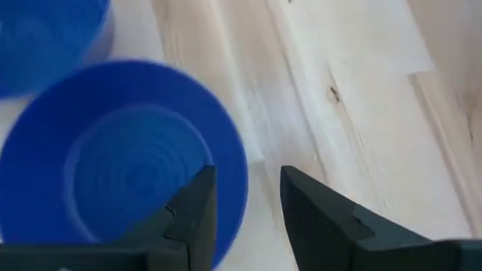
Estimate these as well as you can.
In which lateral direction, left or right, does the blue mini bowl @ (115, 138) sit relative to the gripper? left
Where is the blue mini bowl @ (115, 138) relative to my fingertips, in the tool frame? 7.5cm left, then 2.0cm down, then 7.8cm forward.
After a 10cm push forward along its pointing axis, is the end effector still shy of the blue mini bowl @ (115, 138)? No.
